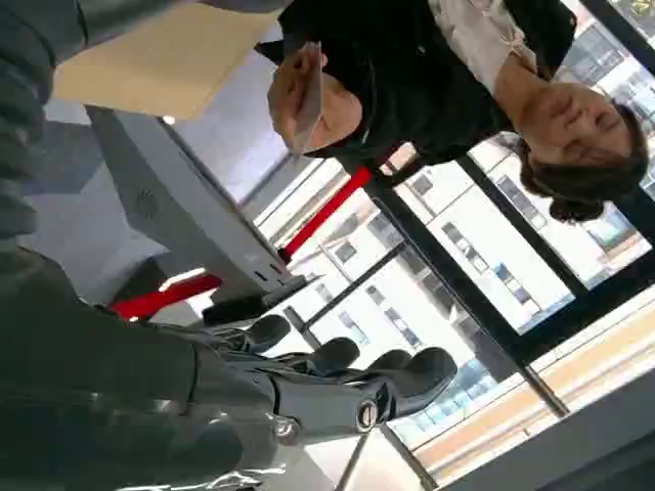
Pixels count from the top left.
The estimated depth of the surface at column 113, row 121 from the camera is 139 cm.
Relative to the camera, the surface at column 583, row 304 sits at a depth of 302 cm.
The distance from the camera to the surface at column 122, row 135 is 139 cm.
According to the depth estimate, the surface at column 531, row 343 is 320 cm from the camera.
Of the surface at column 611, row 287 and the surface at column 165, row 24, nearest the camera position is the surface at column 165, row 24.
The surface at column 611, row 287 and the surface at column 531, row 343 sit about 66 cm from each other.
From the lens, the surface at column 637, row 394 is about 264 cm away.
